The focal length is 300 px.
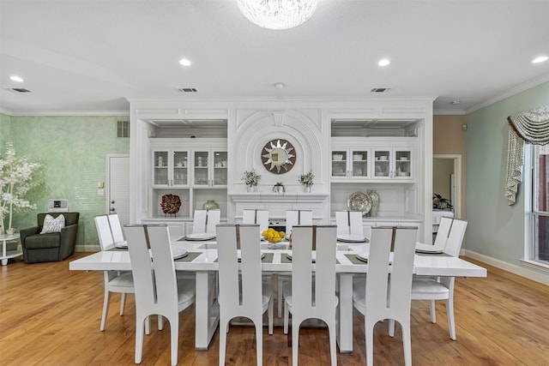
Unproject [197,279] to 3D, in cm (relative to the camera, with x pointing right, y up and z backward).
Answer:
(-59, -74, -233)

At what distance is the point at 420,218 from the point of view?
4859 mm

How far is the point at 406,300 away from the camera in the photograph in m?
2.04

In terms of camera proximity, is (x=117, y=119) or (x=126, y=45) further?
(x=117, y=119)

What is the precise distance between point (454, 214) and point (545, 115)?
228 centimetres

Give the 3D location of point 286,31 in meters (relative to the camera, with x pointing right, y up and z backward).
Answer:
(0.11, 1.40, -2.79)

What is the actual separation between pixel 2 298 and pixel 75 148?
127 inches

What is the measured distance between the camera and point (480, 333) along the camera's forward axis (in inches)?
103

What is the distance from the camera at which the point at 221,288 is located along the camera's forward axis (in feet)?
6.79

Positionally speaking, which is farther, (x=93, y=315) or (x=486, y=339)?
(x=93, y=315)

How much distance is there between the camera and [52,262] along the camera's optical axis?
501 centimetres

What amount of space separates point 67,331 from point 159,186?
2.95m

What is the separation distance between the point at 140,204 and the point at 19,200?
7.64 feet

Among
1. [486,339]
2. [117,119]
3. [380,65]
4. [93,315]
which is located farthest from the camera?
[117,119]

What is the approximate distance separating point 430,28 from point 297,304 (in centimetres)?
262

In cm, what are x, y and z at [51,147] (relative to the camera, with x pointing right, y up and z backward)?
(-431, 68, -584)

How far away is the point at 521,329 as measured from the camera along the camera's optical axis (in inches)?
106

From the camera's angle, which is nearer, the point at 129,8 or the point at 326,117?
the point at 129,8

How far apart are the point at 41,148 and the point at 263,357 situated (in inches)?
237

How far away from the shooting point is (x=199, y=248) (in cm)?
277

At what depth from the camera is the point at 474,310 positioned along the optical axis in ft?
10.2

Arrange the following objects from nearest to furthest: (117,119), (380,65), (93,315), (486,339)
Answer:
(486,339)
(93,315)
(380,65)
(117,119)

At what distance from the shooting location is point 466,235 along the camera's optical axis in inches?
219
